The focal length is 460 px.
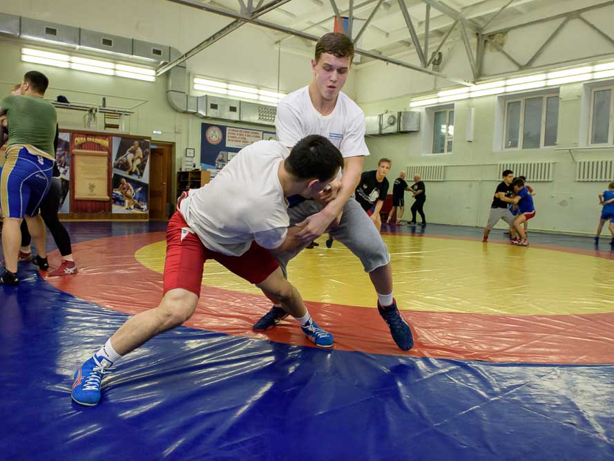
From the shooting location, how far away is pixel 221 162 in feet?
51.5

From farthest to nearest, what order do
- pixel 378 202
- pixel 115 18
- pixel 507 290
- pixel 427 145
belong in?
pixel 427 145 → pixel 115 18 → pixel 378 202 → pixel 507 290

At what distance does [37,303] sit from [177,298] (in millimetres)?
1763

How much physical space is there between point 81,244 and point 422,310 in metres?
4.80

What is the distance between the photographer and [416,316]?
3141 mm

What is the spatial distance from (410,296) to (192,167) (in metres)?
12.3

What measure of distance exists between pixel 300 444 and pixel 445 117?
15.9 m

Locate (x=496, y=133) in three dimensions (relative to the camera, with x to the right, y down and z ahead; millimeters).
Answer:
(5744, -2960, 14103)

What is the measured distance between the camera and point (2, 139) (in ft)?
12.2

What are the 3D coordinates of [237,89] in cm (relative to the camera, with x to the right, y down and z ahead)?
(-238, -479, 1555)

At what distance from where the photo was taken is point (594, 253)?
746 cm

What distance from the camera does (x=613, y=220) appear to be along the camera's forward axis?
1024 cm

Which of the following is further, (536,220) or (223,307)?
(536,220)

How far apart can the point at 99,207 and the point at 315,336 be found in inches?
435

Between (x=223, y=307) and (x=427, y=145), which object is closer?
(x=223, y=307)

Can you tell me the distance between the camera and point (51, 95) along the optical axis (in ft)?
41.0

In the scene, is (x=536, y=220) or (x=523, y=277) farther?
(x=536, y=220)

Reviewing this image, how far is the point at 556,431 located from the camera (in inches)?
63.9

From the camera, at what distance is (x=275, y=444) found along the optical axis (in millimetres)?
1453

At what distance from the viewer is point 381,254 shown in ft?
7.65

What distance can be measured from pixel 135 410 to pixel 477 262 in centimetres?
505

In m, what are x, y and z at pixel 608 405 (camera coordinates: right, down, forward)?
(1.19, 0.69, 1.85)

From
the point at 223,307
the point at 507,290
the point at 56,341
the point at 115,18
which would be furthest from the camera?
the point at 115,18
